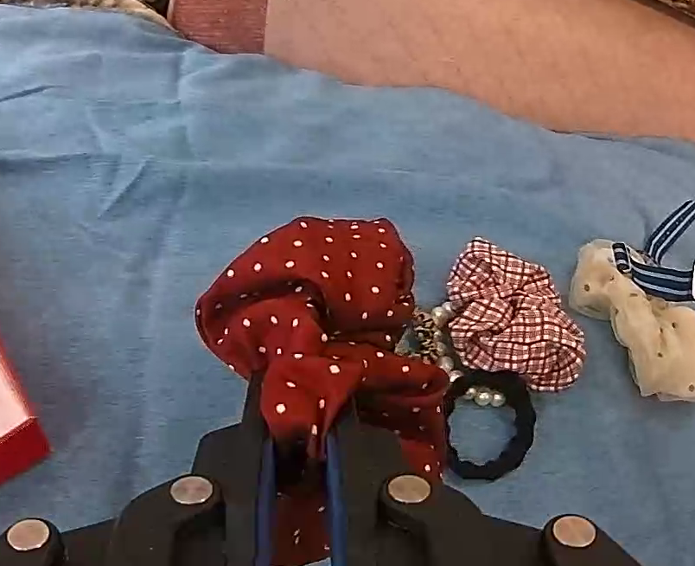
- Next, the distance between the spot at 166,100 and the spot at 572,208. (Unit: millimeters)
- About 334 mm.
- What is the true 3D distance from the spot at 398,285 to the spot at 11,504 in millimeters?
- My estimate is 164 mm.
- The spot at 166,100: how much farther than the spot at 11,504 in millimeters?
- 211 mm, approximately.
